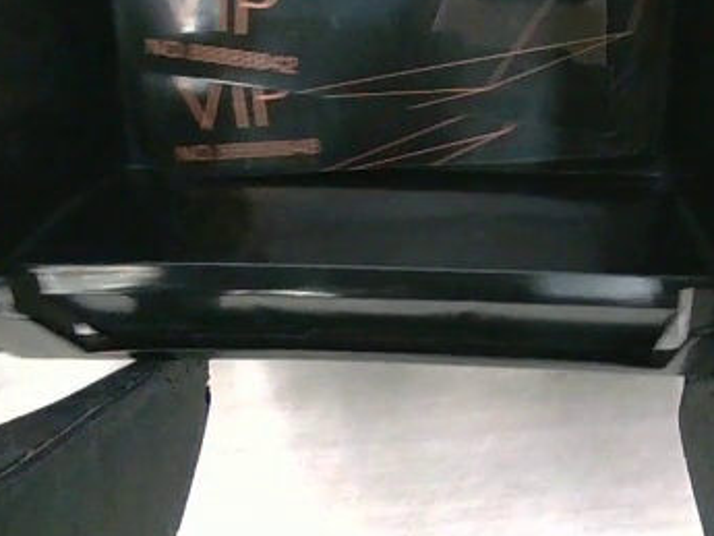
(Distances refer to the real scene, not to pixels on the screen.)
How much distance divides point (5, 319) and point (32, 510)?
25 mm

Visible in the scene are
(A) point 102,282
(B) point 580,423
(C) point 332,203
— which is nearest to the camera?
(A) point 102,282

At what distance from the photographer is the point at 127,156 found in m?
0.147

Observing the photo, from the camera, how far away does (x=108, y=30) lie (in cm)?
14.2

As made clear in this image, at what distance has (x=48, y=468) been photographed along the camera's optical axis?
9.7 cm

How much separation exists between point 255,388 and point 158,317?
0.066m

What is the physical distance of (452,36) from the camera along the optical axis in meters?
0.137

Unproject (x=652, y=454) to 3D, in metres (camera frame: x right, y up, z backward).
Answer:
(0.060, -0.038, -0.159)

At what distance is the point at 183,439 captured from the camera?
0.143 m

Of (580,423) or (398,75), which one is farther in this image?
(580,423)

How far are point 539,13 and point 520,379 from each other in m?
0.070

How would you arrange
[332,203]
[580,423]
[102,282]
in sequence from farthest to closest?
[580,423], [332,203], [102,282]

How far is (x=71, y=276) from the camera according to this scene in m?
0.102

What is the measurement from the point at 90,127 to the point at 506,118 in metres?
0.068

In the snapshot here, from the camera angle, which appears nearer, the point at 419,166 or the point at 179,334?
the point at 179,334

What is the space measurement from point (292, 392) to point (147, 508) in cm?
4.7

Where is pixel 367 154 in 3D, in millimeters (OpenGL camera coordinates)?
(2, 20, -143)

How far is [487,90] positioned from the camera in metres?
0.138

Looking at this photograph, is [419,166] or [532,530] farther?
[532,530]

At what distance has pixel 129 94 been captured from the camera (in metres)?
0.145

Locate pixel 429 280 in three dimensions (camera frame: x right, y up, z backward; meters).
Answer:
(0.009, -0.001, -0.097)

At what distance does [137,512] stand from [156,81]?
71mm

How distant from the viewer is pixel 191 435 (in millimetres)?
148
